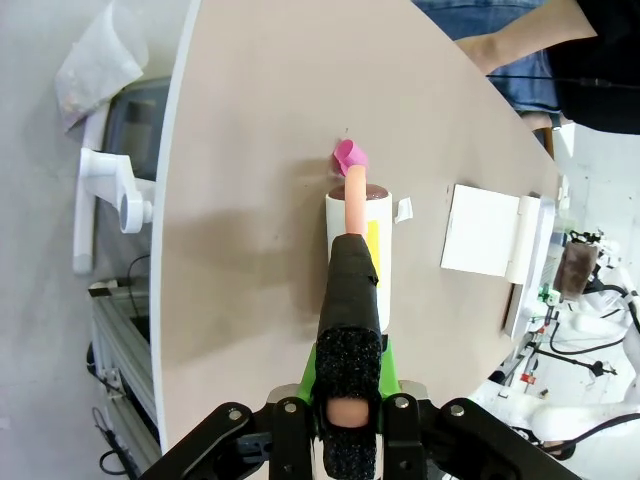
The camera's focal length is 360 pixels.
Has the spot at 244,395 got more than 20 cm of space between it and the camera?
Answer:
yes
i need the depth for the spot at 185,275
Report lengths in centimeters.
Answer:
about 19.1 cm
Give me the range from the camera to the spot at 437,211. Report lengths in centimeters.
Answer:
about 39.2 cm
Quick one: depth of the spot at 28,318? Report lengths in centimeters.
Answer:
about 72.7 cm
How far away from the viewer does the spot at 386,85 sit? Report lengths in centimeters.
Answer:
about 27.8 cm
